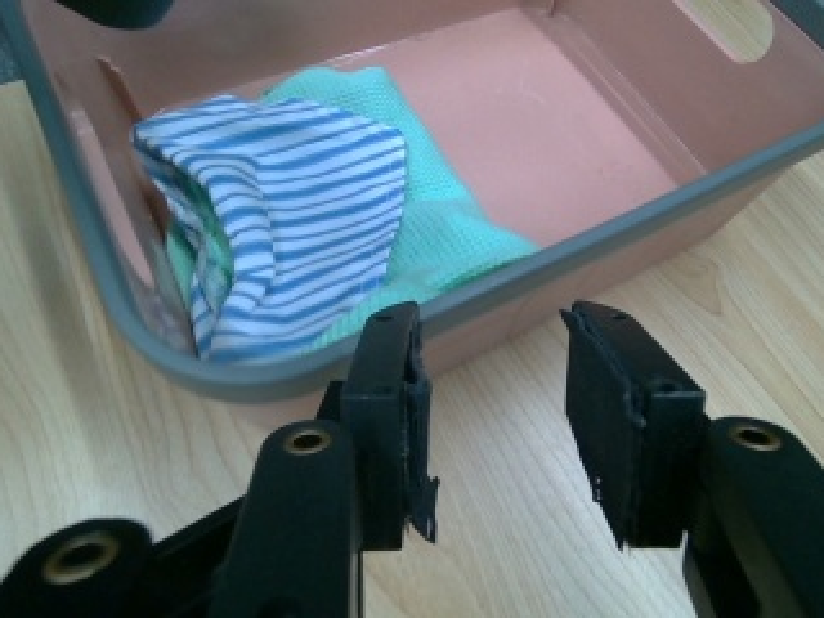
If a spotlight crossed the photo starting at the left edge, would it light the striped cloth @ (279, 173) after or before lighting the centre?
Before
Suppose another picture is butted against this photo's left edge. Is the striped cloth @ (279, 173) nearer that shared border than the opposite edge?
Yes
